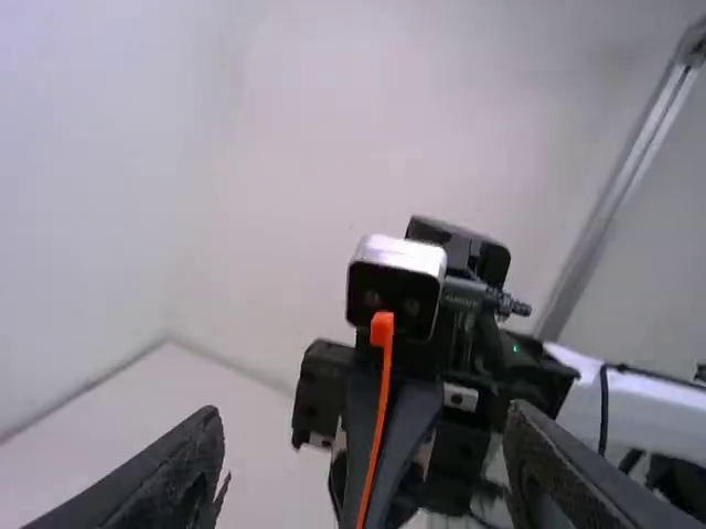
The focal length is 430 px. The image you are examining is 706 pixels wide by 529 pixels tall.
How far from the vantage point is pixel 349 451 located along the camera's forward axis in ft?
0.558

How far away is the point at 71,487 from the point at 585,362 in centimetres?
68.7

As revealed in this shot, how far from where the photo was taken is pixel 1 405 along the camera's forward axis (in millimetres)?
624

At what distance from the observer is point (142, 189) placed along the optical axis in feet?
2.514

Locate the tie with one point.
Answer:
[385,388]

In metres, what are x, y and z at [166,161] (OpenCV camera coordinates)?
(-0.370, -0.202, 0.805)

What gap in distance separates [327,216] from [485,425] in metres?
0.765

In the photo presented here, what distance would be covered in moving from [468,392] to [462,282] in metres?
0.058

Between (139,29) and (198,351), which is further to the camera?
(198,351)

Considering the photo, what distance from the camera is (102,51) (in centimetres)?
57.7

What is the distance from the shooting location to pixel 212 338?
3.432 ft

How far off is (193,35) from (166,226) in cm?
36.6

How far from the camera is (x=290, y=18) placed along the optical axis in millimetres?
878

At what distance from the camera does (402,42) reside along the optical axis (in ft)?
2.810

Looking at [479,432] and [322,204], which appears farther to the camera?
[322,204]

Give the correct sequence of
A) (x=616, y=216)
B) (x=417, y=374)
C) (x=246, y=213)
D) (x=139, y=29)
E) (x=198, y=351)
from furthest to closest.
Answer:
(x=198, y=351) → (x=246, y=213) → (x=616, y=216) → (x=139, y=29) → (x=417, y=374)

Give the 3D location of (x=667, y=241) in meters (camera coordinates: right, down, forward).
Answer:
(0.607, -0.054, 0.847)

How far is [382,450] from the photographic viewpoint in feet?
0.563
